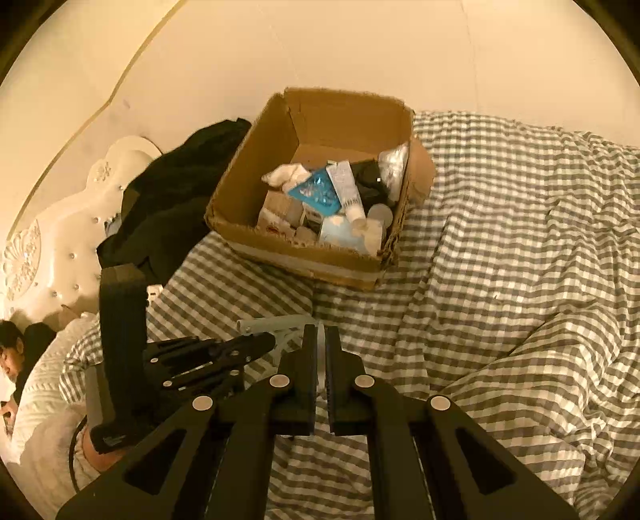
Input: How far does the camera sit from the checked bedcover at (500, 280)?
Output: 255 mm
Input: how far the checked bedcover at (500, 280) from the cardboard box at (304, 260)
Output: 257 mm
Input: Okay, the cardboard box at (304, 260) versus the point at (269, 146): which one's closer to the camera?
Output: The cardboard box at (304, 260)
